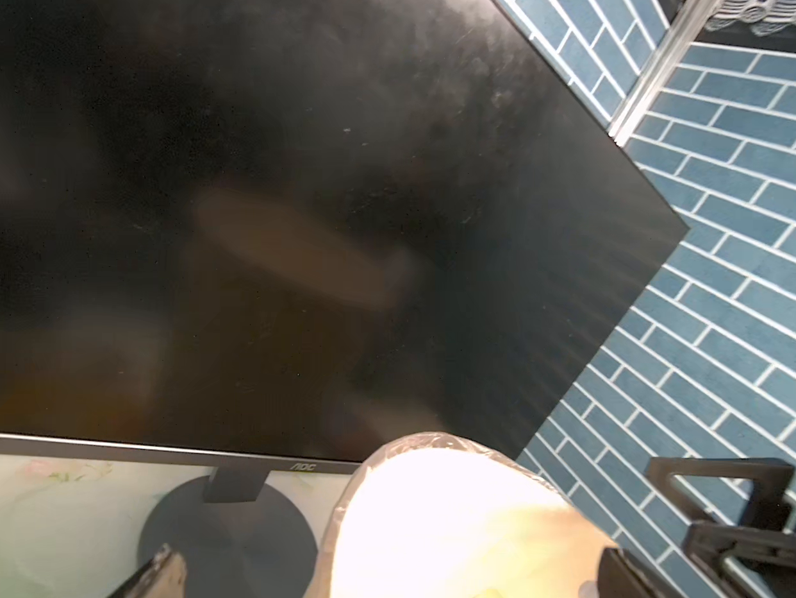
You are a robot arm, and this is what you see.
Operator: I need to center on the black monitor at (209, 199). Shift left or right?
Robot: left
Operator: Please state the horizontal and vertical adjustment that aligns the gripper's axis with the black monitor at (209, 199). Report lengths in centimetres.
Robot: left by 10.2 centimetres, up by 3.2 centimetres
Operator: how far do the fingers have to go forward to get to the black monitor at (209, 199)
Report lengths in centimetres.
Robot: 18.1 centimetres
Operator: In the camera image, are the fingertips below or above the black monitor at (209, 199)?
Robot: below
